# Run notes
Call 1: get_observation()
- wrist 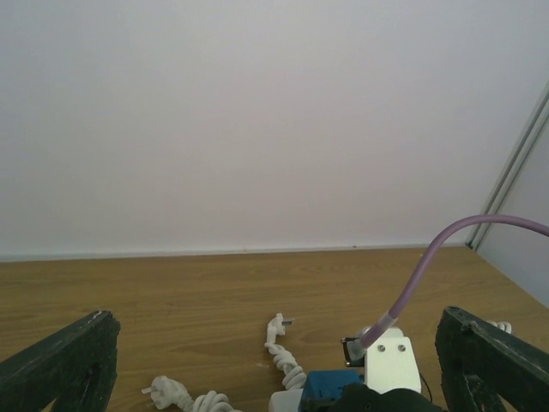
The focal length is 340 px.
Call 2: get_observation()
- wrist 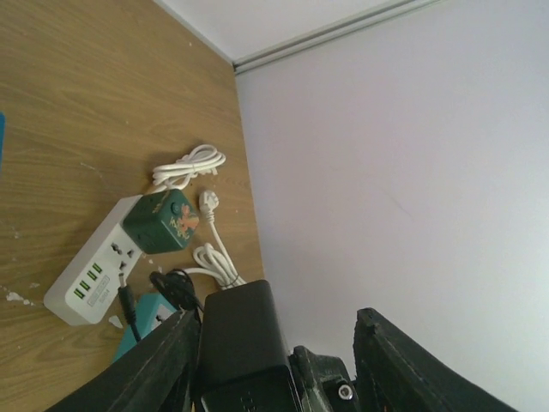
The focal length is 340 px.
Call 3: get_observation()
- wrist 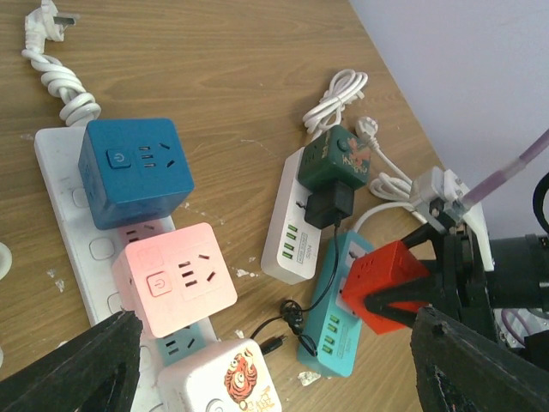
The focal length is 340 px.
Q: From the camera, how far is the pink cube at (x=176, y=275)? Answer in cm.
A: About 20.8 cm.
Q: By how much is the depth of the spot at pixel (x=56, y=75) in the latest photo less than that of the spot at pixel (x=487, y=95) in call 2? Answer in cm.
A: 38.2 cm.
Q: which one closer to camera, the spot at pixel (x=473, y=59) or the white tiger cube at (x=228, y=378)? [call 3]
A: The white tiger cube at (x=228, y=378).
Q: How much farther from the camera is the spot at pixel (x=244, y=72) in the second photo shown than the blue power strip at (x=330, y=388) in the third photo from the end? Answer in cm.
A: 52.4 cm.
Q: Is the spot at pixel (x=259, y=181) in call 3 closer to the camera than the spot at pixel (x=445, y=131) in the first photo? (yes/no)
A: Yes.
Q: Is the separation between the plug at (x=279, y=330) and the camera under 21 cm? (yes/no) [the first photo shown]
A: No.
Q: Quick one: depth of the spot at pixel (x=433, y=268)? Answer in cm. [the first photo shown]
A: About 75.9 cm.
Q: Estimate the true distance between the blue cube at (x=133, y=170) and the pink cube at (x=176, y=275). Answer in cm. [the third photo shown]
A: About 7.4 cm.
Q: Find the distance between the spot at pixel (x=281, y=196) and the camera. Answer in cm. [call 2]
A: About 82.3 cm.
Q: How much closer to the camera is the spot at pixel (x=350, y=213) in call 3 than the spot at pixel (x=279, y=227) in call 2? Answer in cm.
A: 48.1 cm.
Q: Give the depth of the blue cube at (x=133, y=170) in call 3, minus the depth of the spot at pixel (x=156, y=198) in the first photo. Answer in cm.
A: -40.0 cm.
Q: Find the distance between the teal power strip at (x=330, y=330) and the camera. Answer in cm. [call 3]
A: About 33.3 cm.
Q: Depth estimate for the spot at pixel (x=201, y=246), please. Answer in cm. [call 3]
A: About 22.3 cm.
